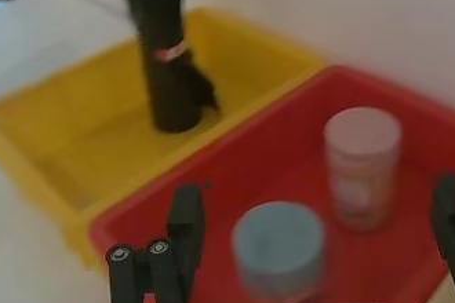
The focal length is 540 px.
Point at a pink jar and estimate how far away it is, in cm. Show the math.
Location: (363, 137)
Edge pixels: (362, 108), (362, 230)
Size in the image = 230 - 108 = 122 px
True size ≈ 8.9 cm
Depth = focal length · true size / size in the image = 540 · 8.9 / 122 = 39.4 cm
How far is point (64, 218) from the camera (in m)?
0.335
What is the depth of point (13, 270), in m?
0.388
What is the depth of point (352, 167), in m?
0.356
